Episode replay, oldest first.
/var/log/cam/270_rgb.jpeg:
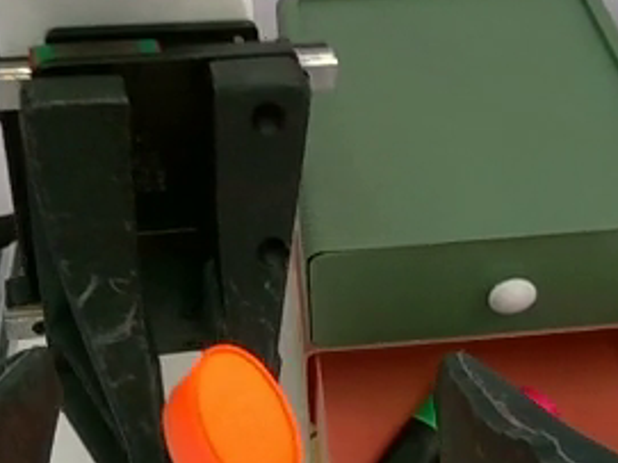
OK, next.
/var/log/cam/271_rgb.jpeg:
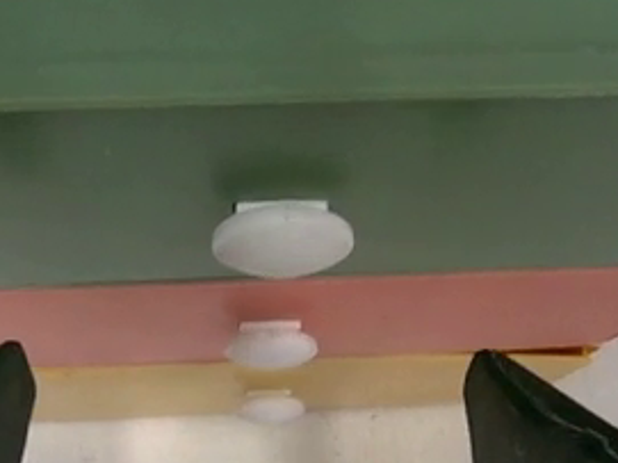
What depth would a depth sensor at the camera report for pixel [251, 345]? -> Roughly 204 millimetres.
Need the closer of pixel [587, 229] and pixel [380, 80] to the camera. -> Pixel [380, 80].
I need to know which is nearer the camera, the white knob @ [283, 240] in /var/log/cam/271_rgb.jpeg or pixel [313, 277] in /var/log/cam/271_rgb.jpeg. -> The white knob @ [283, 240] in /var/log/cam/271_rgb.jpeg.
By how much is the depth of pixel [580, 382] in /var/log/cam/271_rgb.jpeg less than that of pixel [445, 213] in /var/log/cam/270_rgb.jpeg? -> 80 millimetres.
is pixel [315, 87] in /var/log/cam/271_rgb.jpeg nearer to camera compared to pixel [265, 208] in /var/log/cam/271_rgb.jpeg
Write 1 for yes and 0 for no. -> 1
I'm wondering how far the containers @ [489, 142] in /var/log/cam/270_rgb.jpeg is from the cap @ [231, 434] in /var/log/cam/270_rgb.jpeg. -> Roughly 317 millimetres.
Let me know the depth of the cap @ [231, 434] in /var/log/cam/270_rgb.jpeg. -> Roughly 141 millimetres.
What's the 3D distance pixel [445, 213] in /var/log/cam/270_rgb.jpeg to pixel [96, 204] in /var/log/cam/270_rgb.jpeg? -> Roughly 232 millimetres.
